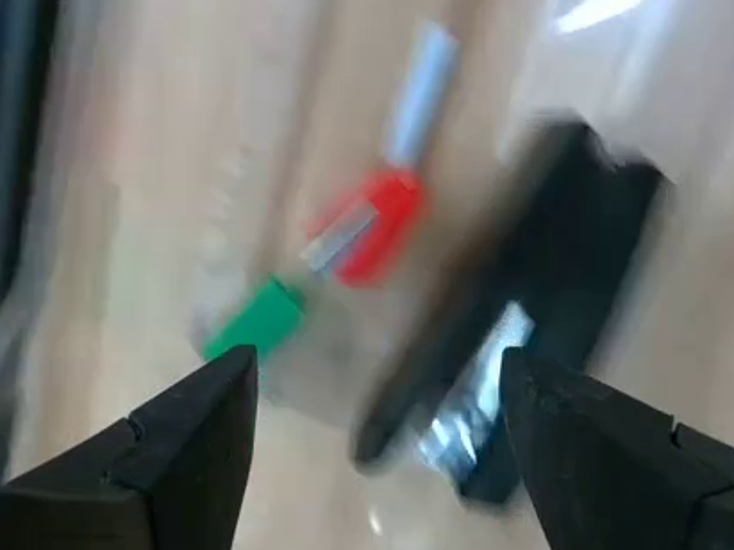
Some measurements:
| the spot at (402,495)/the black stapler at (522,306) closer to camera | The black stapler at (522,306) |
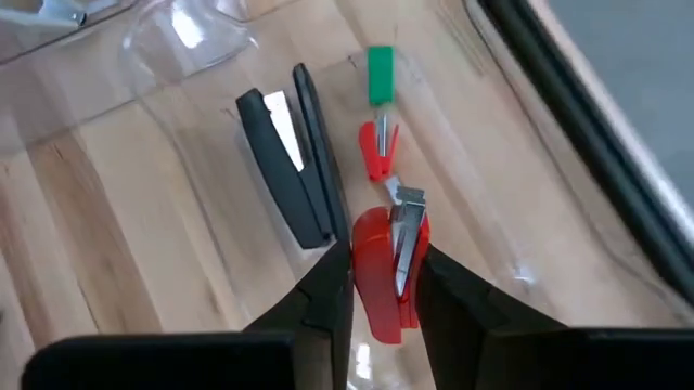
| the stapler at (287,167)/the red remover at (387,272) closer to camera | The red remover |
